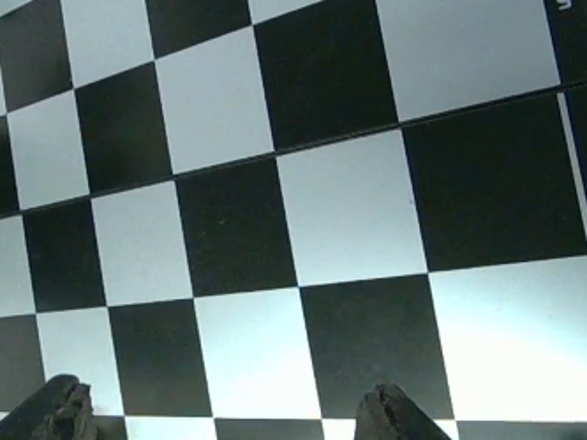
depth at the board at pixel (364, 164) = 16 centimetres
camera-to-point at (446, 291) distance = 15 centimetres
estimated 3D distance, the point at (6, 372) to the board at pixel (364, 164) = 14 centimetres
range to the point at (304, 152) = 16 centimetres
